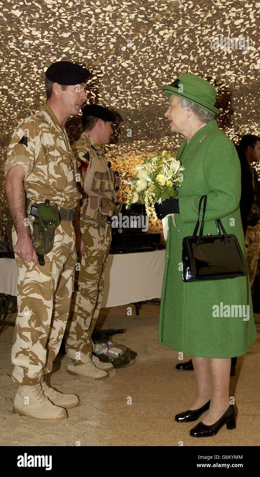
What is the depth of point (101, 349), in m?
3.24
